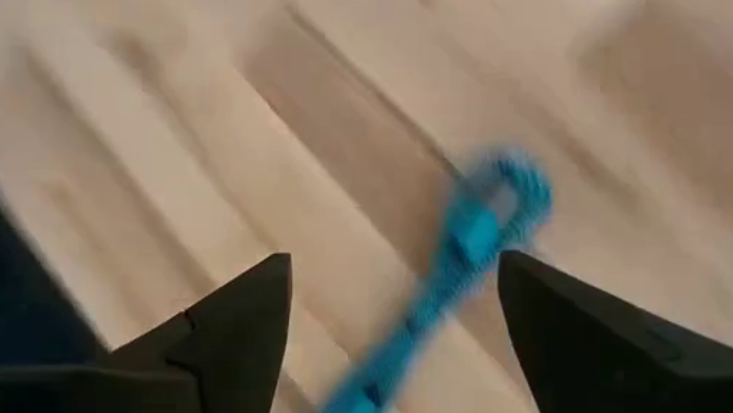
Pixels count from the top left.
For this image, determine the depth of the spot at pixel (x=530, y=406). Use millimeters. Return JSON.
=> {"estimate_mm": 200}
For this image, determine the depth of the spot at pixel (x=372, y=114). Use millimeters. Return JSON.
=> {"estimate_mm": 200}
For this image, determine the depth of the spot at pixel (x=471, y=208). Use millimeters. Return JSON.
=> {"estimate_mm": 191}
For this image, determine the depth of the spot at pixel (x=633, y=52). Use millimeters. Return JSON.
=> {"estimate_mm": 162}
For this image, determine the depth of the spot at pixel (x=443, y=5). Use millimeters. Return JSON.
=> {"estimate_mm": 181}
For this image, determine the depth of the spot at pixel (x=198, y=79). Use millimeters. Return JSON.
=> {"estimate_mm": 228}
